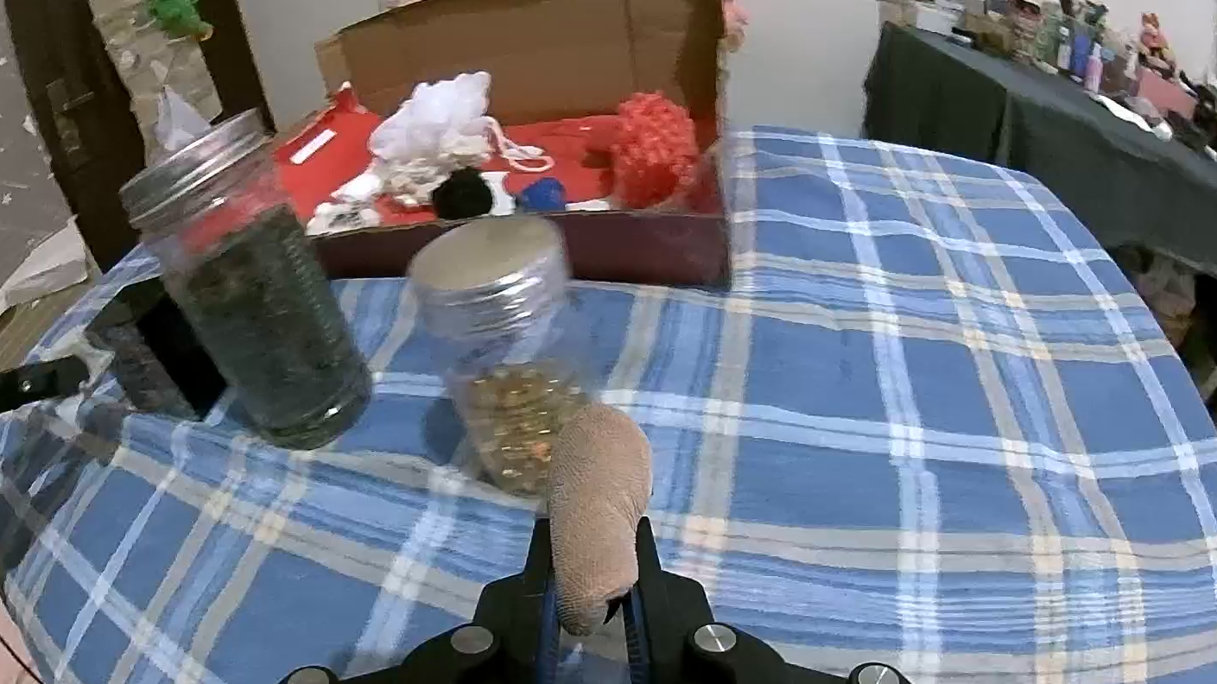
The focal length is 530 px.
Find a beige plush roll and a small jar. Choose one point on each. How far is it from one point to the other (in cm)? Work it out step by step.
Beige plush roll: at (598, 473), depth ≈ 10.7 cm
Small jar: at (488, 282), depth ≈ 11.8 cm
Difference in the image plane ≈ 4.8 cm
Depth difference = 11.8 − 10.7 = 1.1 cm
Distance = √(difference in the image plane² + depth difference²) = √(4.8² + 1.1²) = 4.9 cm
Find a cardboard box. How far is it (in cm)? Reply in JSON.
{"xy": [565, 44], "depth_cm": 37.6}
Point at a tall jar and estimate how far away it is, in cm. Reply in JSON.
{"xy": [214, 212], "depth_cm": 12.9}
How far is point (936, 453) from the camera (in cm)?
15.2
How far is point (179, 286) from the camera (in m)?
0.139
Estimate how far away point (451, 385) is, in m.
0.145
